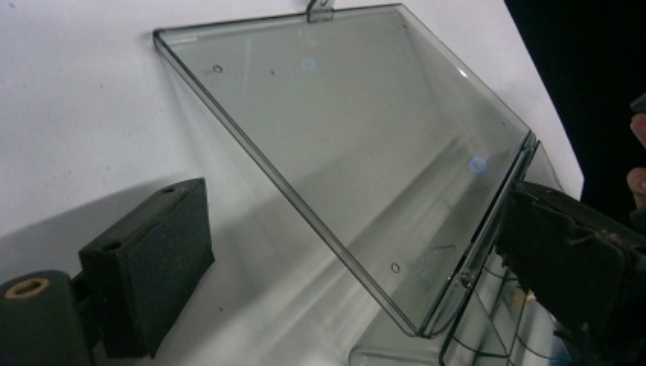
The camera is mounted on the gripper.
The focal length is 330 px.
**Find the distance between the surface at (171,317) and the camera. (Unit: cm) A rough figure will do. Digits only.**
7

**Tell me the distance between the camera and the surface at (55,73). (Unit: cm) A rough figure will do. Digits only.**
9

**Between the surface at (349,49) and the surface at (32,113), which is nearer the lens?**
surface at (32,113)

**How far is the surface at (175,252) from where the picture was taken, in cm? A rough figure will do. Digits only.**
7

